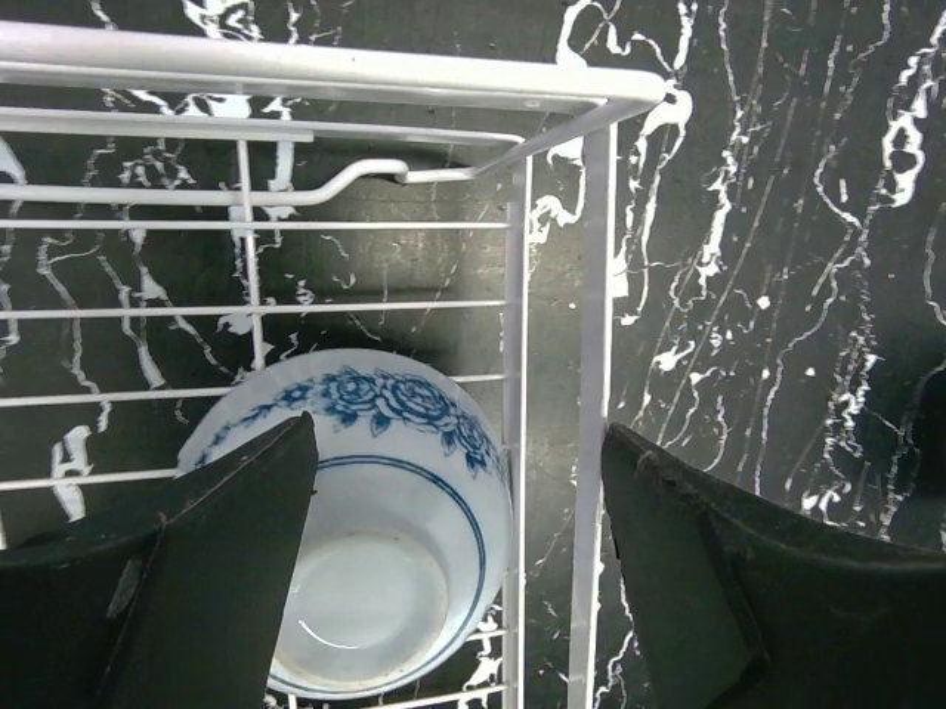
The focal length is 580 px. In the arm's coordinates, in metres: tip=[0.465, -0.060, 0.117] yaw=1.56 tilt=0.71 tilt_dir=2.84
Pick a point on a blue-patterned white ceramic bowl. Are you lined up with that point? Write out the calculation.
Blue-patterned white ceramic bowl: at (370, 547)
Going straight down, the gripper lands at: (440, 409)
Error right in the image ≈ -0.023 m
Error up in the image ≈ -0.030 m
Image right, in the arm's axes = (cos(yaw), sin(yaw)) = (cos(1.56), sin(1.56)) = (0.011, 1.000)
Image up, in the arm's axes = (-sin(yaw), cos(yaw)) = (-1.000, 0.011)
Move = error right * image right + error up * image up = -0.023 * (0.011, 1.000) + (-0.030) * (-1.000, 0.011) = (0.030, -0.023) m
New position = tip + move = (0.465, -0.060) + (0.030, -0.023) = (0.495, -0.083) m
Distance to move = sqrt(0.030^2 + (-0.023)^2) = 0.038 m
Lined up (within 0.02 m)? 0.038 >= 0.02, so no
